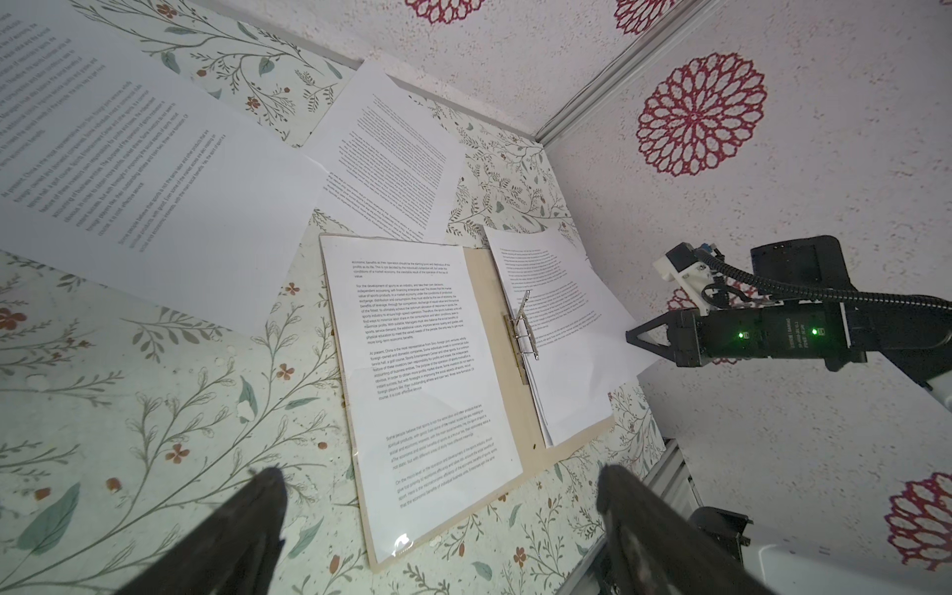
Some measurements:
Fingertips to the sheet located at <156, 197>, what's the distance, in mm? Reply in plain English.

That's about 334 millimeters.

Which way should I jog the tool to line it up with the bare tan folder located at <537, 457>, left or right? Reply in plain English.

Right, judging by the image.

find the forward offset of the bare tan folder located at <537, 457> from the fingertips along the gripper's axis
In mm, please. Reply in plain English.

245 millimeters in the pointing direction.

